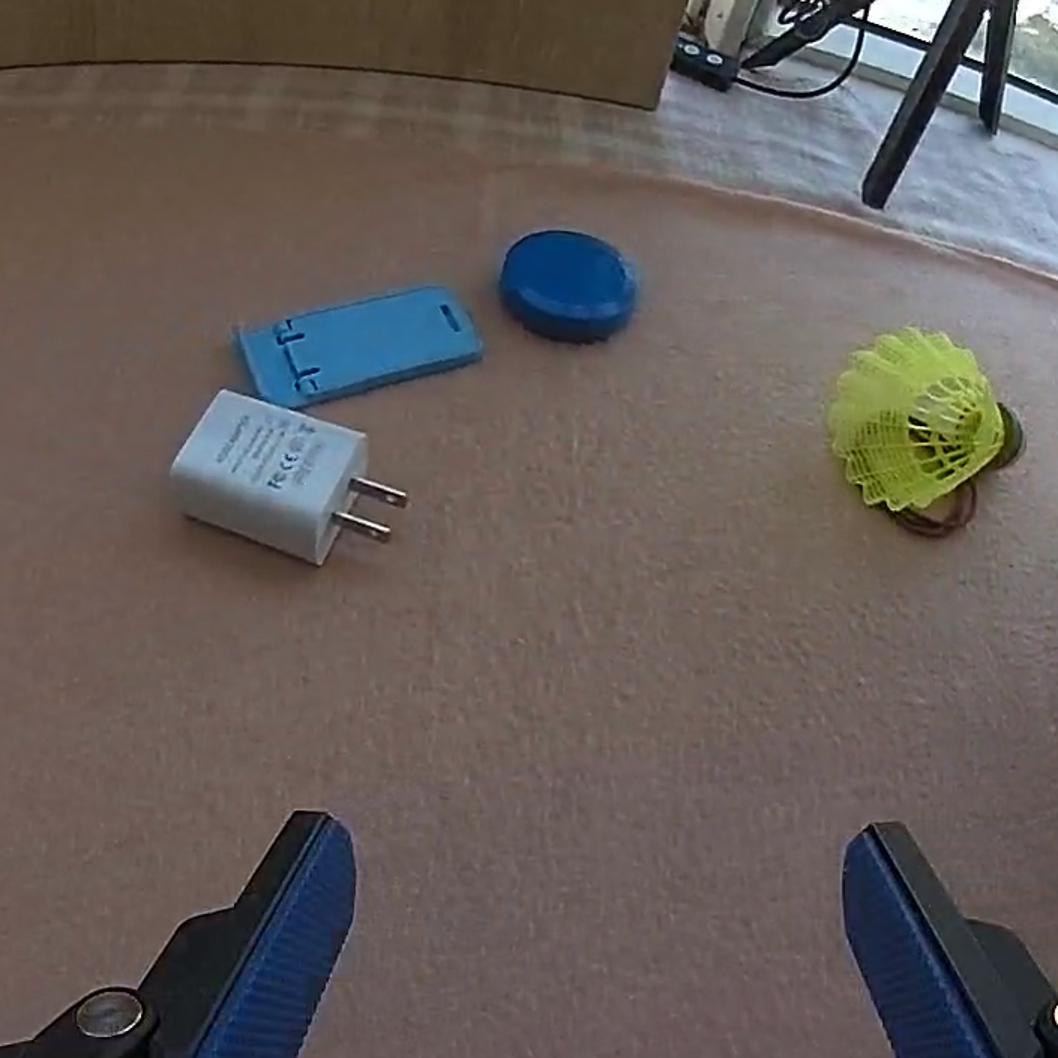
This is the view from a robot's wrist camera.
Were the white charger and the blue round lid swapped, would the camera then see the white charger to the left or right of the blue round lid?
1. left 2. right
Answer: 2
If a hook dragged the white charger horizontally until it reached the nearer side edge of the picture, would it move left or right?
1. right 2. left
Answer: 2
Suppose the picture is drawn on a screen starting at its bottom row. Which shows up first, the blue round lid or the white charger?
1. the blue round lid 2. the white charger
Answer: 2
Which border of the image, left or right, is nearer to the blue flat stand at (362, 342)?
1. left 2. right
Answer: 1
